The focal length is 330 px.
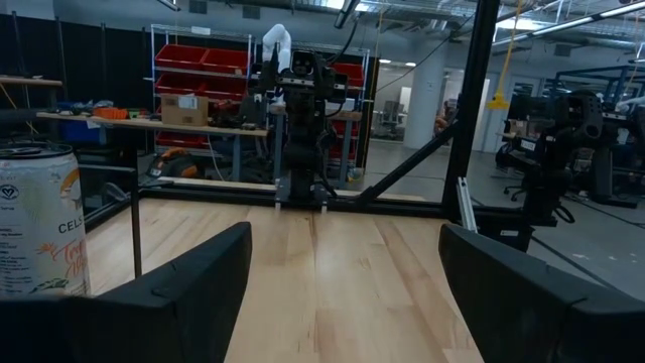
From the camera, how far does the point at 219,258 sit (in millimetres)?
74

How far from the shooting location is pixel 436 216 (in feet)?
2.624

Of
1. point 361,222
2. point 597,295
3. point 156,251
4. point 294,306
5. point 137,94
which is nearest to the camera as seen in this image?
point 597,295

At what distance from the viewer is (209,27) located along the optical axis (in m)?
4.315

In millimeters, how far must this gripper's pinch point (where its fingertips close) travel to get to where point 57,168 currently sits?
239

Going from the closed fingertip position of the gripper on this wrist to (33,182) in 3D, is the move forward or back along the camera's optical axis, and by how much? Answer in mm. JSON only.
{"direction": "forward", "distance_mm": 113}

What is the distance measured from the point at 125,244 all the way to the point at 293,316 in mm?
321

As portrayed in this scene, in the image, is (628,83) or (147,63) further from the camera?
(628,83)

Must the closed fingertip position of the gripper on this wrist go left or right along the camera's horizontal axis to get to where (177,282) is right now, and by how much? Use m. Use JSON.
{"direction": "left", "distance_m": 0.038}

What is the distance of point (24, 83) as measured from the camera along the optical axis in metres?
3.184

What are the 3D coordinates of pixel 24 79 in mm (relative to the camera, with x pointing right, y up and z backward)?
(-2952, 1038, -3182)

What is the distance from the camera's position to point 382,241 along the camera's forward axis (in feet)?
2.084

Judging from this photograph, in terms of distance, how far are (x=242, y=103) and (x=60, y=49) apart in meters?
2.358

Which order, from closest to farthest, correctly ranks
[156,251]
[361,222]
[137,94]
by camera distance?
1. [156,251]
2. [361,222]
3. [137,94]

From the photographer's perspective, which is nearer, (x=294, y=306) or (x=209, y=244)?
(x=209, y=244)

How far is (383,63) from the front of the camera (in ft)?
16.023

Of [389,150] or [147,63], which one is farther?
[389,150]

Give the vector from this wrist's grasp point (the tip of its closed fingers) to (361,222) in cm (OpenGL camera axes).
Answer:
(7.1, -6.4, -61.2)

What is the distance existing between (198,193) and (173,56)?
151.34 inches

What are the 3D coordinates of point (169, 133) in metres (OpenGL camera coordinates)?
(-1.525, 0.502, -3.199)

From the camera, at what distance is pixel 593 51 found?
4.622 metres

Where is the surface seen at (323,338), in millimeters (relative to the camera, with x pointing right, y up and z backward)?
(-2, -172, -365)

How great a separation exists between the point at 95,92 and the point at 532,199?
4.535 metres

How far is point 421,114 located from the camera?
500.2 centimetres

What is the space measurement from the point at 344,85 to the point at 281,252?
31.7cm

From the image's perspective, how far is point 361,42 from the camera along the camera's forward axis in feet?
16.017

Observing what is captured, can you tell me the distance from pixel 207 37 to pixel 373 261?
4383 millimetres
